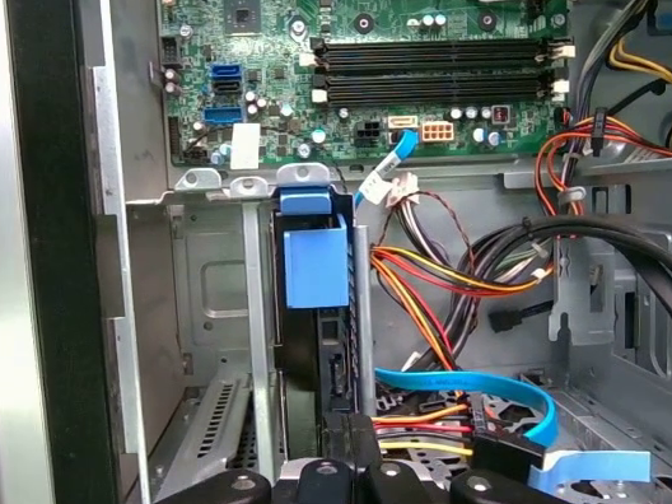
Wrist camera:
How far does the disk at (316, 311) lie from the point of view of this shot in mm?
roughly 173 millimeters

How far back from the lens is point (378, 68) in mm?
roughly 294 millimeters

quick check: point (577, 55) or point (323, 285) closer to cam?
point (323, 285)

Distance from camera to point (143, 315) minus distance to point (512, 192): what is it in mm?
roughly -85 millimeters

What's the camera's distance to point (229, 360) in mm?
roughly 324 millimeters

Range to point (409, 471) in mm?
roughly 113 millimeters

